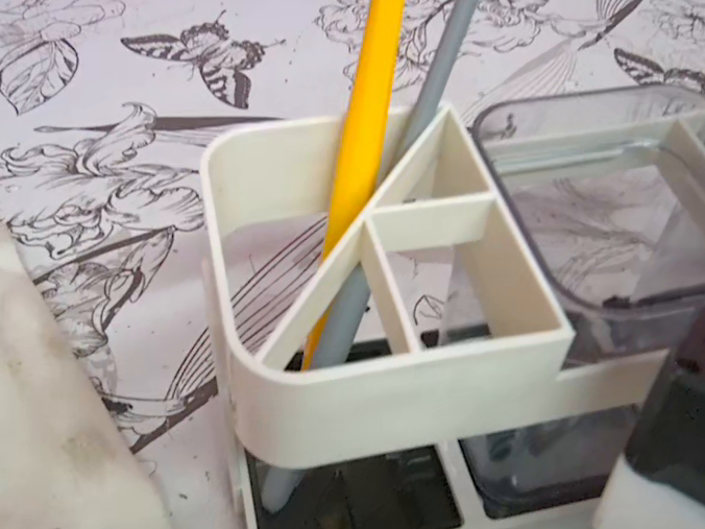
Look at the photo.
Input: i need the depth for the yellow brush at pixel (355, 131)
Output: Looking through the camera, the yellow brush at pixel (355, 131) is about 7.5 in away.
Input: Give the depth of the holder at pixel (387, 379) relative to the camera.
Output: From where the picture was taken, the holder at pixel (387, 379) is about 5.6 in away.
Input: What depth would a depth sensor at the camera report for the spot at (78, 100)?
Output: The spot at (78, 100) has a depth from the camera of 15.0 in.
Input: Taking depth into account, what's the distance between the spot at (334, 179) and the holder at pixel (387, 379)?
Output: The real-world distance between the spot at (334, 179) and the holder at pixel (387, 379) is approximately 3.1 in.
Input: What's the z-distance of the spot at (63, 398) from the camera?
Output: Relative to the camera, the spot at (63, 398) sits at a depth of 9.6 in.
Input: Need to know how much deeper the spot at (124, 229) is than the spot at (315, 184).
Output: In this image, the spot at (124, 229) is behind the spot at (315, 184) by roughly 4.6 in.
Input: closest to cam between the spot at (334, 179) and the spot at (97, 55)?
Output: When the spot at (334, 179) and the spot at (97, 55) are compared by distance to the camera, the closer is the spot at (334, 179).
